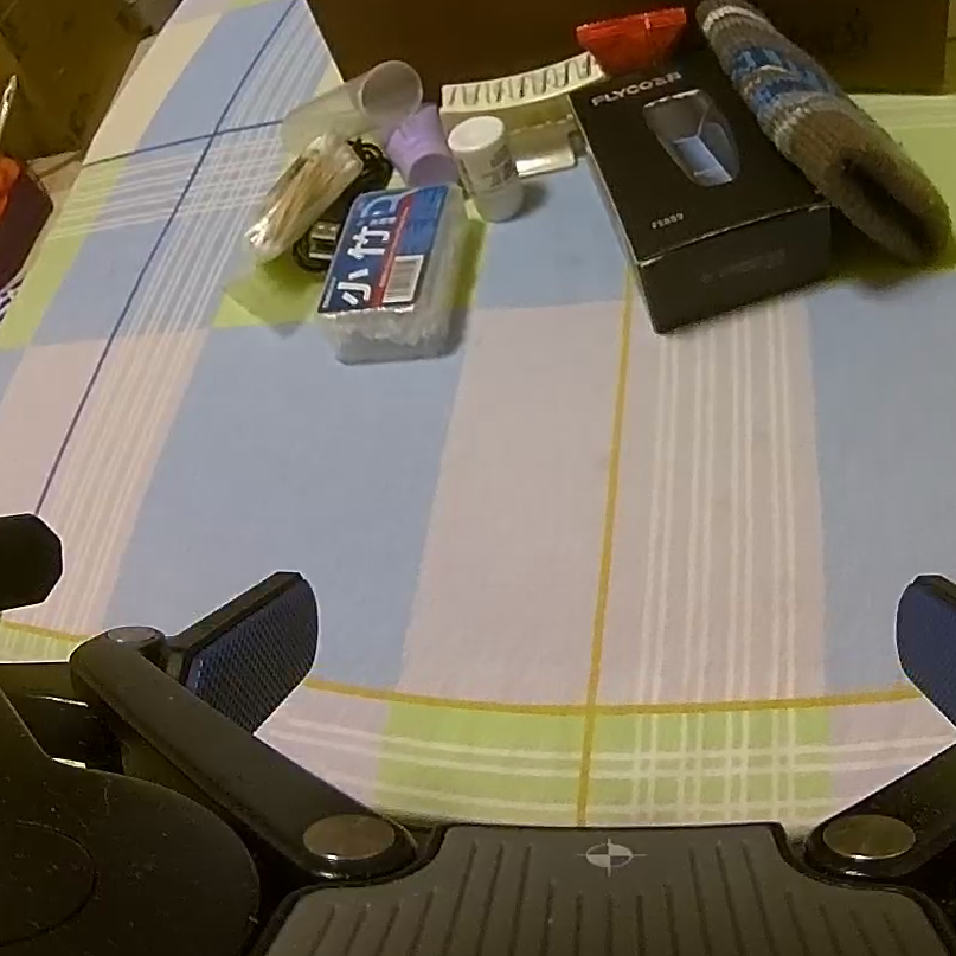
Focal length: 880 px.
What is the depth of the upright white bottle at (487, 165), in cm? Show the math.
Real span ≈ 5.0 cm
Edges: (471, 117), (506, 221)
Apparent span = sqrt((506 - 471)^2 + (221 - 117)^2) = 110 px
Distance = focal length * real span / apparent span = 880 * 5.0 / 110 = 40.0 cm
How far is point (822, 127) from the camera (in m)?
0.307
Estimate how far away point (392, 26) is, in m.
0.413
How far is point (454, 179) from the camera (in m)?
0.409
